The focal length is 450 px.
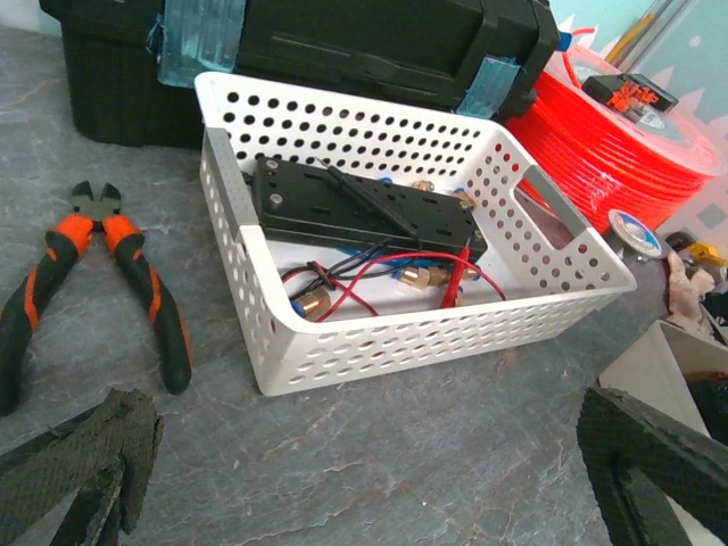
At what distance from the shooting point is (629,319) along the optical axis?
0.472 meters

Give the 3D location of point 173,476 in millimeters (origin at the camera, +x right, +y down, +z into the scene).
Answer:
(-95, 95, 211)

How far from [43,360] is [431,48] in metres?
0.357

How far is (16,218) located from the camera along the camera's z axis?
27.1 cm

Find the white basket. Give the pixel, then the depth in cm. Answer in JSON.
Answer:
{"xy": [398, 334], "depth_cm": 24.4}

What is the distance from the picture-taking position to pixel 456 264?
366 millimetres

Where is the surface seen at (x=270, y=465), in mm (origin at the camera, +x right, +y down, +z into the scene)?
(-53, 99, 232)

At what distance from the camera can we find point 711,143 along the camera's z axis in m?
0.592

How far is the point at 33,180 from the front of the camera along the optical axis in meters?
0.295

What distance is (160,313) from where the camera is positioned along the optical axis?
0.808ft

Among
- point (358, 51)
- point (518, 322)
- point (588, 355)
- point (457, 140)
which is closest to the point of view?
point (518, 322)

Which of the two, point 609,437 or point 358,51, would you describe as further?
point 358,51

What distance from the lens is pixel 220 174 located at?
240 mm

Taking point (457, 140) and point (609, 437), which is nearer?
point (609, 437)

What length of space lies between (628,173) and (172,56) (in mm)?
477

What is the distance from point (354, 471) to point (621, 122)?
459 millimetres

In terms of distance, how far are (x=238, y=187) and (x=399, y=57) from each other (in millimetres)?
213

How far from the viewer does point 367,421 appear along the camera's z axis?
27.1 cm
